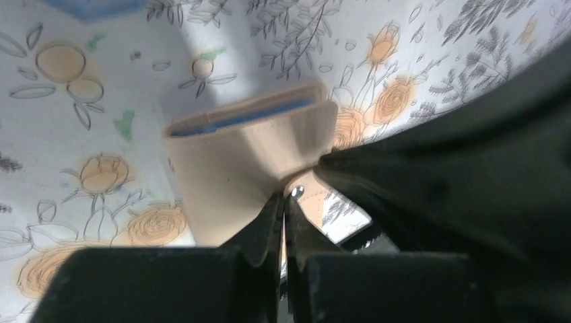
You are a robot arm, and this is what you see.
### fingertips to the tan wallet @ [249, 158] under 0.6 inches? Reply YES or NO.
NO

